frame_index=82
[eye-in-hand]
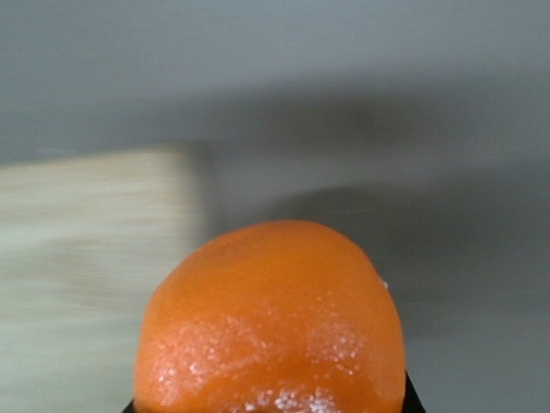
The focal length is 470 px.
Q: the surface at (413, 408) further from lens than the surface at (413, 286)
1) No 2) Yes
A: 1
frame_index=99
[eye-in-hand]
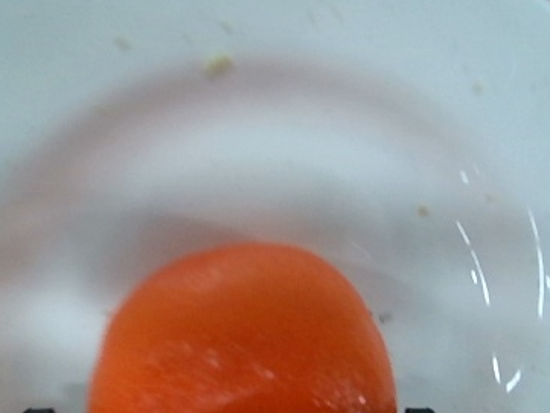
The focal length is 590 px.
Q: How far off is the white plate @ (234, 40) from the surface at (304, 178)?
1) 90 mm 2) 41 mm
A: 2
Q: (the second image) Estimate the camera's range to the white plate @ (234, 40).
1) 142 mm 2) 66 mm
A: 1
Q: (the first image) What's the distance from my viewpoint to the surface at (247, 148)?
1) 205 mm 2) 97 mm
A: 1
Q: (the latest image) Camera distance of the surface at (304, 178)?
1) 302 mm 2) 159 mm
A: 2
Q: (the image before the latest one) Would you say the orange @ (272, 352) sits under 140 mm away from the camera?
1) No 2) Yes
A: 2
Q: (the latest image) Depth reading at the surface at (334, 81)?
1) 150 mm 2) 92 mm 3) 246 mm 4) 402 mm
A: 1
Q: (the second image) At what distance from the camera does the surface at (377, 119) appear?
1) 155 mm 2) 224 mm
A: 1
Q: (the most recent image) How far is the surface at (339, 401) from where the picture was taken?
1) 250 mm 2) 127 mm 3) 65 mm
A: 2
